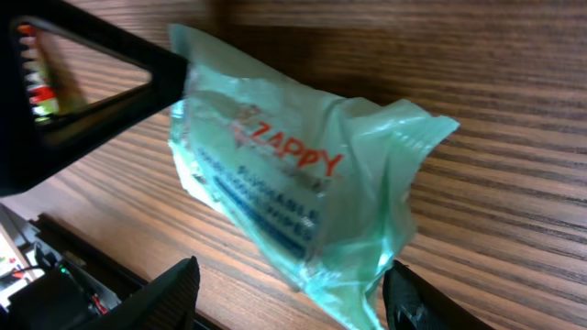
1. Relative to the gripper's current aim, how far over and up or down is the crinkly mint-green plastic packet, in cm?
Right 0.2 cm, then up 3.8 cm
